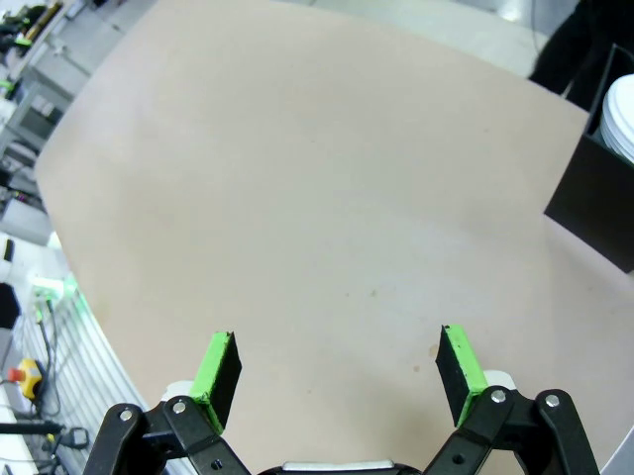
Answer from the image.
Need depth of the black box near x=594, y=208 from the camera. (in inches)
9.0 inches.
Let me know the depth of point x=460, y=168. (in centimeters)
34.6 centimeters.
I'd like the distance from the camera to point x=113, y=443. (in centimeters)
Approximately 7.4 centimeters.
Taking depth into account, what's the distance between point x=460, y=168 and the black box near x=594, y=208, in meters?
It's about 0.149 meters.
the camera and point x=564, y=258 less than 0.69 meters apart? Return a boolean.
True
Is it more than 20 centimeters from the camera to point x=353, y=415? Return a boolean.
True
